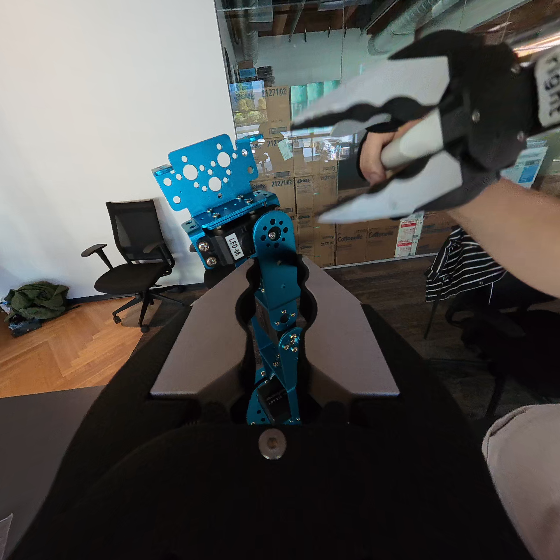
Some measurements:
The dark tabletop near (36, 439) lies at roughly 0.33 m from the camera.
The striped garment near (460, 272) has a depth from the camera of 1.22 m.
In terms of distance to the camera, between the point at (458, 125) and the point at (93, 104) the larger belongs to the point at (93, 104).
